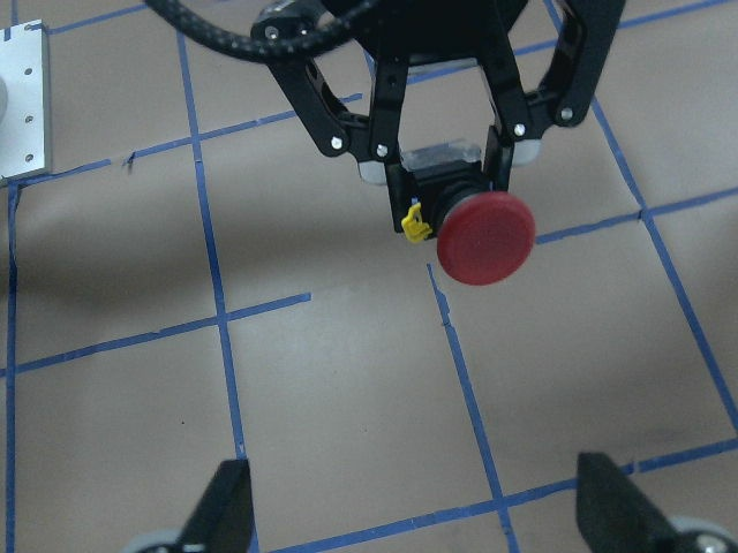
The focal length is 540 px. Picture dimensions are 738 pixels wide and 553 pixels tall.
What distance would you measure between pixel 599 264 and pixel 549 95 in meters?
0.38

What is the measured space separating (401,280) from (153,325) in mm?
281

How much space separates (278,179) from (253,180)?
31 millimetres

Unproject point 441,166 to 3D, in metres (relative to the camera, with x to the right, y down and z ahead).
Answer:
(0.032, -0.051, 0.248)

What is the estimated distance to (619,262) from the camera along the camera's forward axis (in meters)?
0.57

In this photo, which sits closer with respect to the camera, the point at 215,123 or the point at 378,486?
the point at 378,486

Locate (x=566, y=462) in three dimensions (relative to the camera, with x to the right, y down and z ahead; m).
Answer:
(0.187, 0.178, 0.513)

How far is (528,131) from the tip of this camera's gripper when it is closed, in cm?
15.6

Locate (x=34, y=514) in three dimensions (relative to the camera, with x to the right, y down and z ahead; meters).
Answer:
(-0.346, 0.244, 0.546)

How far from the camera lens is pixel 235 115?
0.68m

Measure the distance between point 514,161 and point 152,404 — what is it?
0.48 m

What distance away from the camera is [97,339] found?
1.972 ft

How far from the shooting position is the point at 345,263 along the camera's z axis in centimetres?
60.1

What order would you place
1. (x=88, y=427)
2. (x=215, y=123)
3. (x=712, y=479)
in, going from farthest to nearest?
(x=215, y=123) > (x=88, y=427) > (x=712, y=479)

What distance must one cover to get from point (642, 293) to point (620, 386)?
0.10 m

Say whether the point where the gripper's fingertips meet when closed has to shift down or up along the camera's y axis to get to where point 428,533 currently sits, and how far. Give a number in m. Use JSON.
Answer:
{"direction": "down", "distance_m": 0.185}

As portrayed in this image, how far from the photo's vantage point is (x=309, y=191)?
0.63m

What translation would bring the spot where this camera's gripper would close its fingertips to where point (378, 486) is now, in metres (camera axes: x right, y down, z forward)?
(-0.005, 0.147, 0.362)

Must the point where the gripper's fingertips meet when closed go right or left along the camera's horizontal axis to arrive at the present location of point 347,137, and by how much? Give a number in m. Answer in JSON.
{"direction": "left", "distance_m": 0.022}

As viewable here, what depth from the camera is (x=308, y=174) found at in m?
0.64

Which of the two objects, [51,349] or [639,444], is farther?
[51,349]

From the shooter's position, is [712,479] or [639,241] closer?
[712,479]

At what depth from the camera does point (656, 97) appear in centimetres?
62.7

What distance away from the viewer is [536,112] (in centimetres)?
23.6

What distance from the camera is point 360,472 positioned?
52.8cm

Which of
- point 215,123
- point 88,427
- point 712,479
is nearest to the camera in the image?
point 712,479

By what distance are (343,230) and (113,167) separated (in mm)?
309
